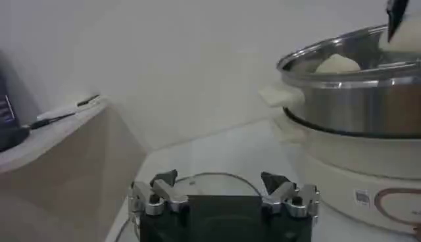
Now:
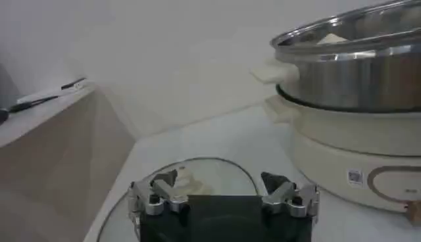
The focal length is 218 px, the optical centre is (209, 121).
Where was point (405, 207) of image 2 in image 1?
[414, 229]
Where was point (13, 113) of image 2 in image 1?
[34, 129]
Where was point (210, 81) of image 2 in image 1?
[219, 96]
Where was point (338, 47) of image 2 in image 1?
[341, 76]
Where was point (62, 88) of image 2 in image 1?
[78, 105]
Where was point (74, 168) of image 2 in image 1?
[86, 180]
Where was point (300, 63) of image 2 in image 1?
[305, 88]
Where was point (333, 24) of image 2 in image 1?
[338, 43]
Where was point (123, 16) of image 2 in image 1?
[135, 36]
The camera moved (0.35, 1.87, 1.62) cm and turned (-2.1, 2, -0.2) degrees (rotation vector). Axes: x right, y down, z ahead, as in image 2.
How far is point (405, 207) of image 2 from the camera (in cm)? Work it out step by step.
Match in image 1: (414, 229)
Lens distortion: small
Without the rotation = (414, 229) rotated by (2.1, -2, 0.2) degrees = (397, 217)
Disparity in y = 217 - 207 = 10 px
Pixels from centre = 217 - 121 = 96 px
Depth = (focal length · move down - pixels from centre · move ahead) / disparity = (218 · 1.87 - 96 · 1.62) / 10 = (407.66 - 155.52) / 10 = 252.14 / 10 = 25.2 cm
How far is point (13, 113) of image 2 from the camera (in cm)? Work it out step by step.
Match in image 1: (34, 129)
Lens distortion: small
Without the rotation = (34, 129) rotated by (2.1, -2, 0.2) degrees = (21, 120)
Disparity in x = 21 - 13 = 8 px, too small to triangulate
Depth by eye ≈ 52.9 cm
